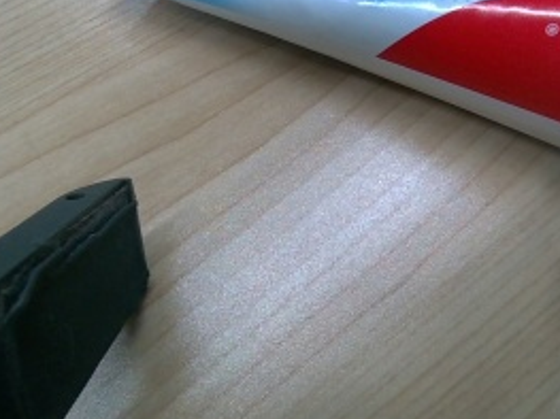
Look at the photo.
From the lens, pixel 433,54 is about 3.6 inches away.
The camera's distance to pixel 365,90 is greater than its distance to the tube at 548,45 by 1.3 inches.
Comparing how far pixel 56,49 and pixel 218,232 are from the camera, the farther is pixel 56,49.
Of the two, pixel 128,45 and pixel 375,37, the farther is pixel 128,45.
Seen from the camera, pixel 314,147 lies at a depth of 4.3 inches.
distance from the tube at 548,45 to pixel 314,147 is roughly 2.1 inches
